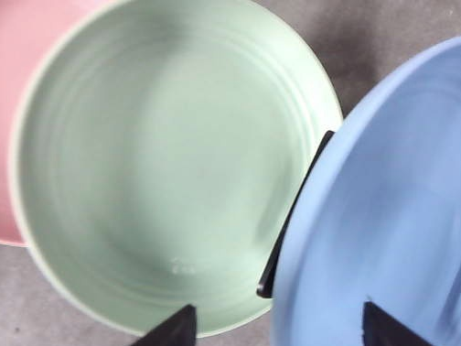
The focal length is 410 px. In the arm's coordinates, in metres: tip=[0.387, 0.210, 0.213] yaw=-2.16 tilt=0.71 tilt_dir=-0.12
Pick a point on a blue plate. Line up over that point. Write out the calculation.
Blue plate: pixel (419, 214)
Going straight down, the gripper lands at: (285, 317)
Gap right in the picture ~ 0.040 m
Gap up in the picture ~ 0.052 m
Picture right, in the arm's axes = (cos(yaw), sin(yaw)) = (cos(-2.16), sin(-2.16)) = (-0.556, -0.831)
Picture up, in the arm's axes = (-sin(yaw), cos(yaw)) = (0.831, -0.556)
Move = gap right * picture right + gap up * picture up = 0.040 * (-0.556, -0.831) + 0.052 * (0.831, -0.556) = (0.021, -0.062) m
Target = tip + move = (0.387, 0.210) + (0.021, -0.062) = (0.408, 0.148) m
Length of the move = sqrt(0.021**2 + (-0.062)**2) = 0.065 m
Lined up to begin with (within 0.02 m)? 0.065 >= 0.02, so no
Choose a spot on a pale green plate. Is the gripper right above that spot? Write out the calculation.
Pale green plate: pixel (175, 119)
Going straight down, the gripper lands at: (285, 317)
Gap right in the picture ~ -0.093 m
Gap up in the picture ~ 0.116 m
Picture right, in the arm's axes = (cos(yaw), sin(yaw)) = (cos(-2.16), sin(-2.16)) = (-0.556, -0.831)
Picture up, in the arm's axes = (-sin(yaw), cos(yaw)) = (0.831, -0.556)
Move = gap right * picture right + gap up * picture up = -0.093 * (-0.556, -0.831) + 0.116 * (0.831, -0.556) = (0.148, 0.013) m
Target = tip + move = (0.387, 0.210) + (0.148, 0.013) = (0.535, 0.223) m
Length of the move = sqrt(0.148**2 + 0.013**2) = 0.149 m
Lined up (within 0.02 m)? 0.149 >= 0.02, so no
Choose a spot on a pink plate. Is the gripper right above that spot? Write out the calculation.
Pink plate: pixel (18, 29)
Going straight down, the gripper lands at: (285, 317)
Gap right in the picture ~ -0.215 m
Gap up in the picture ~ 0.196 m
Picture right, in the arm's axes = (cos(yaw), sin(yaw)) = (cos(-2.16), sin(-2.16)) = (-0.556, -0.831)
Picture up, in the arm's axes = (-sin(yaw), cos(yaw)) = (0.831, -0.556)
Move = gap right * picture right + gap up * picture up = -0.215 * (-0.556, -0.831) + 0.196 * (0.831, -0.556) = (0.282, 0.070) m
Target = tip + move = (0.387, 0.210) + (0.282, 0.070) = (0.669, 0.280) m
Length of the move = sqrt(0.282**2 + 0.070**2) = 0.291 m
Lined up (within 0.02 m)? 0.291 >= 0.02, so no
